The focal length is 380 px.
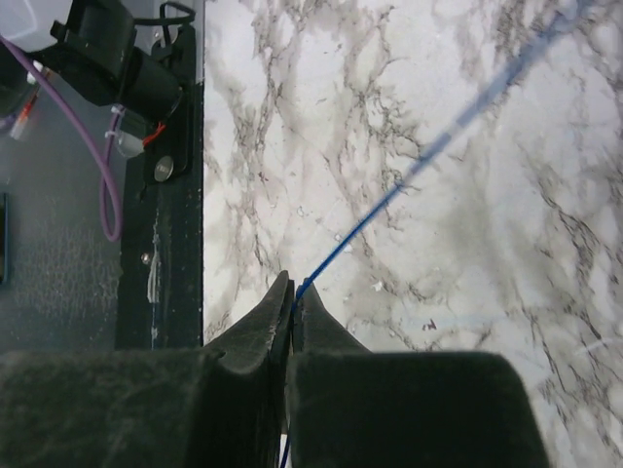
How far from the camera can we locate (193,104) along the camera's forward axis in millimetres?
435

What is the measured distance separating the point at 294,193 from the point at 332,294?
0.097m

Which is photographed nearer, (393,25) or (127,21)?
(393,25)

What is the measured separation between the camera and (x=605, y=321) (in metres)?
0.212

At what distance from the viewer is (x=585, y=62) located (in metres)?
0.244

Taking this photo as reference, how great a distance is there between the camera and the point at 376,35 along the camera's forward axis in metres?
0.330

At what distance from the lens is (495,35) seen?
0.277 meters

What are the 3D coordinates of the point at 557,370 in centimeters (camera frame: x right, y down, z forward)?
(14.1, 7.8, 21.9)

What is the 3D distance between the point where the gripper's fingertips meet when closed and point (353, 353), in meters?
0.115

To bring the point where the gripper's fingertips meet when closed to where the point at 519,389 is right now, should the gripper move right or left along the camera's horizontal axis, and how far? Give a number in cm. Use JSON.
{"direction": "right", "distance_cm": 2.3}

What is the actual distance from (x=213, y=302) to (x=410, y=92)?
25.2cm

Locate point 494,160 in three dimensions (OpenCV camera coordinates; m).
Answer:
(0.124, -0.052, 0.260)

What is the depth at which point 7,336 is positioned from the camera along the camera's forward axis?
0.533 metres

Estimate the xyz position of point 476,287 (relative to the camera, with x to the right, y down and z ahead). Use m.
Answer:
(0.106, 0.033, 0.250)

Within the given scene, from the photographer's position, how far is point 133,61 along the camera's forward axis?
0.384 metres

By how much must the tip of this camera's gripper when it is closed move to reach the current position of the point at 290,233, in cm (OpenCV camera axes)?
(-1.5, -2.2, 18.2)

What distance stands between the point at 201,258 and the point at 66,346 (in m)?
0.231

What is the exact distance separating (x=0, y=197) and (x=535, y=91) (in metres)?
0.779

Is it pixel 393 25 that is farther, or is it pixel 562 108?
pixel 393 25

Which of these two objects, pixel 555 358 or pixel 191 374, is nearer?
pixel 191 374

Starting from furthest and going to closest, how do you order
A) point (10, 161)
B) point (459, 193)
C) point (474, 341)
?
point (10, 161)
point (459, 193)
point (474, 341)

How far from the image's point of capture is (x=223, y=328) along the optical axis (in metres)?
0.347

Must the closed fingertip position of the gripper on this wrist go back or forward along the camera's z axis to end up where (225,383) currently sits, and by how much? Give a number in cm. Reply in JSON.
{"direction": "back", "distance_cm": 10.7}

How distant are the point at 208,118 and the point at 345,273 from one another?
0.795 ft

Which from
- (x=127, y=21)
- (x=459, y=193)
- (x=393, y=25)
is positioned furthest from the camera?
(x=127, y=21)

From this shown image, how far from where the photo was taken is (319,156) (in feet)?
1.093

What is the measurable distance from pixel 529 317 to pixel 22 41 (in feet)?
1.400
